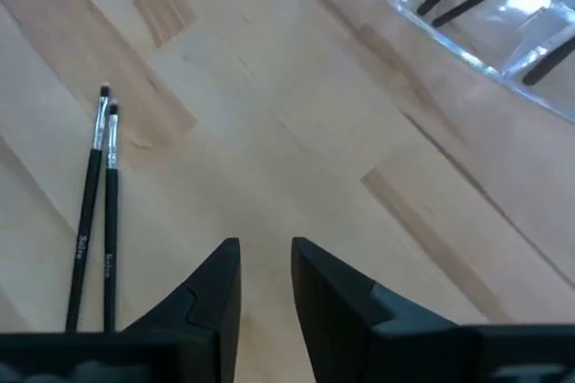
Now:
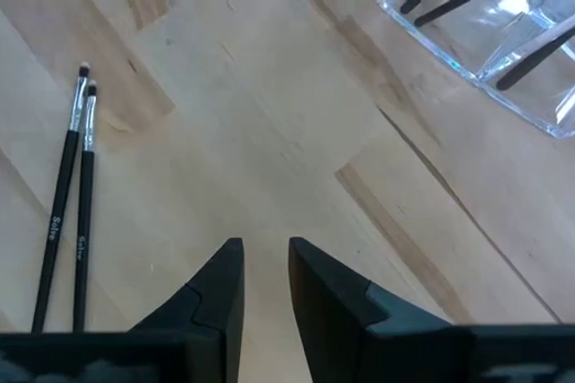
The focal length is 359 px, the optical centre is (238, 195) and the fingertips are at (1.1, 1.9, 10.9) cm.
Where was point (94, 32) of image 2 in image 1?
[112, 51]
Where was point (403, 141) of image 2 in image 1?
[429, 142]
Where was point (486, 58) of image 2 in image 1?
[509, 55]
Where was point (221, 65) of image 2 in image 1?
[241, 79]
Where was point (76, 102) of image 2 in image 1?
[98, 122]
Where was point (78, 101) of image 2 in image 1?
[100, 121]
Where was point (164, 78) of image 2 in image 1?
[184, 93]
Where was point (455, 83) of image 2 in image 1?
[478, 81]
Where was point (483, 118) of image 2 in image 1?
[509, 115]
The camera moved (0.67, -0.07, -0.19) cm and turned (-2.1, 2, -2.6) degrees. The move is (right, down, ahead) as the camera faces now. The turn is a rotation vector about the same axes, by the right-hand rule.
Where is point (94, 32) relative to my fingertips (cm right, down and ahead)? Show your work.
In image 1: (112, 51)
Lens distortion: small, but the point shifts too little to triangulate reliably
Depth by eye ~ 19.6 cm
Right of the camera = (x - centre x) * depth / focal length = (94 - 238) * 19.6 / 359 = -7.9 cm
Down from the camera = (y - centre y) * depth / focal length = (32 - 195) * 19.6 / 359 = -8.9 cm
Offset = (right, down, depth) - fingertips = (-7.9, -8.9, 19.6) - (1.1, 1.9, 10.9) = (-9.0, -10.8, 8.7) cm
Between the fingers? no
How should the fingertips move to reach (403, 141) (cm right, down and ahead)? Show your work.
In image 1: (429, 142)
Lens distortion: small
Without the rotation = (429, 142) rotated by (2.1, -2, 2.6) degrees = (417, 138)
Disparity in x = 417 - 403 = 14 px
Pixels from centre = 417 - 238 = 179 px
Depth = (focal length * move right - pixels from centre * move ahead) / disparity = (359 * 0.67 - 179 * (-0.19)) / 14 = (240.53 - (-34.01)) / 14 = 274.54 / 14 = 19.6 cm
Right of the camera = (x - centre x) * depth / focal length = (403 - 238) * 19.6 / 359 = 9.0 cm
Down from the camera = (y - centre y) * depth / focal length = (141 - 195) * 19.6 / 359 = -2.9 cm
Offset = (right, down, depth) - fingertips = (9.0, -2.9, 19.6) - (1.1, 1.9, 10.9) = (7.9, -4.8, 8.7) cm
Between the fingers? no
